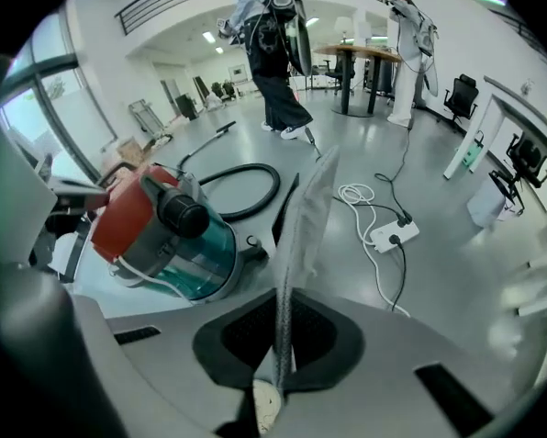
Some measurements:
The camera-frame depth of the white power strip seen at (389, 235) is 43 centimeters.
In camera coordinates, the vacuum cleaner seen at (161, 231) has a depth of 20 centimeters.
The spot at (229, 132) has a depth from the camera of 143 centimeters.
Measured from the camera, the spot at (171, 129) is 272 centimeters away.
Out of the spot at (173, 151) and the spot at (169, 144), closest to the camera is the spot at (173, 151).
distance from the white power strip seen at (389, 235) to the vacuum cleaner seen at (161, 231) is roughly 67 centimeters
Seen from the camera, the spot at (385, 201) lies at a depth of 54 centimeters.
